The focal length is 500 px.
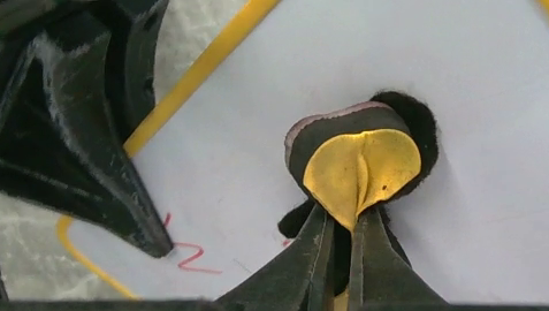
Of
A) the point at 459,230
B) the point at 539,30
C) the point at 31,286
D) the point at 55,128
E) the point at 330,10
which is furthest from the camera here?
the point at 31,286

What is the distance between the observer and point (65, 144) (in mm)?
199

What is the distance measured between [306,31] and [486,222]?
0.08 meters

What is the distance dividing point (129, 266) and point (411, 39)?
0.21 m

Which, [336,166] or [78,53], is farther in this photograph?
[78,53]

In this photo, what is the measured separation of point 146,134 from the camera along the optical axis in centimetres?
19.8

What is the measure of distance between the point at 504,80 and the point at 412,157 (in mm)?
30

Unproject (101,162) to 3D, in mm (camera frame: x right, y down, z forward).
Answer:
(-61, 3, 197)

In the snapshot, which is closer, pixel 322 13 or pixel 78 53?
pixel 322 13

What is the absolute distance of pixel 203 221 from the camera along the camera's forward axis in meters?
0.22

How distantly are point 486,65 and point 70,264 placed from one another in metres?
0.34

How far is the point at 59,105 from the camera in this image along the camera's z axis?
16.7 cm

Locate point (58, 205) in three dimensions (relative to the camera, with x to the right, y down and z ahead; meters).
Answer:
(-0.087, 0.021, 0.226)

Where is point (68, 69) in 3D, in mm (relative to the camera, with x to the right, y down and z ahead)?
(-59, -25, 159)

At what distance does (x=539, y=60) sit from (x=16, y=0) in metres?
0.14

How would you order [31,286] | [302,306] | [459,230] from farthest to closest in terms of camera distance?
1. [31,286]
2. [459,230]
3. [302,306]

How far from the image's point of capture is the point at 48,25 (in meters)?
0.15

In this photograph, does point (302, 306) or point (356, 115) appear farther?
point (356, 115)

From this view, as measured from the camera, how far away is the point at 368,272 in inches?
3.55

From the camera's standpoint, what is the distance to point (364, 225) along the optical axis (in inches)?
4.73

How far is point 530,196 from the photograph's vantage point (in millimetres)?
128

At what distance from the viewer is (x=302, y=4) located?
127mm
